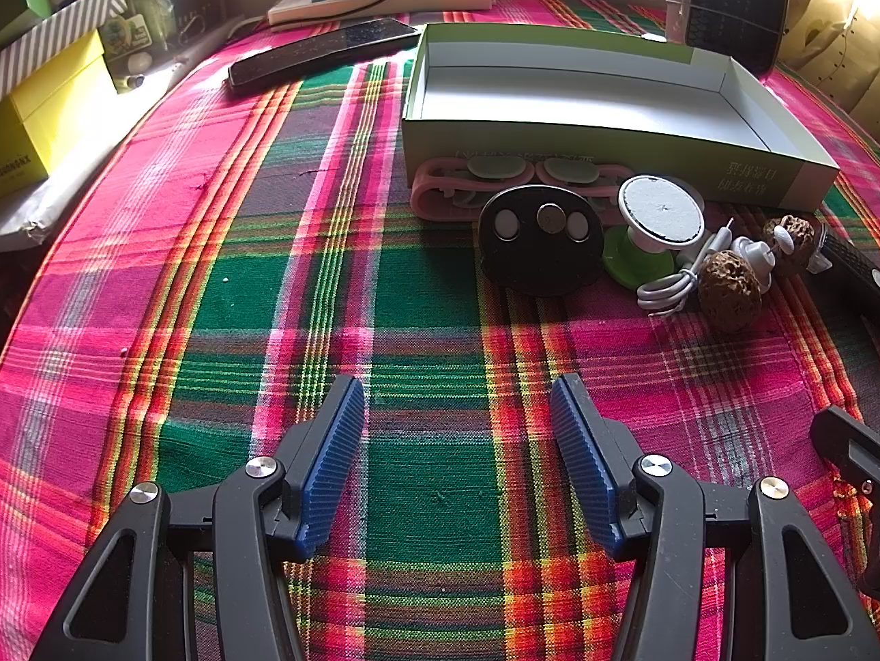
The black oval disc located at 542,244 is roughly 1.8in across.
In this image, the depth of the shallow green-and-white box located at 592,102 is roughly 9.6in.
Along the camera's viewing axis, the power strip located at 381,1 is 14.9in out.
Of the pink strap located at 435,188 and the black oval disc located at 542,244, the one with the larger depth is the pink strap.
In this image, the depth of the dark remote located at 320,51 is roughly 11.4in.
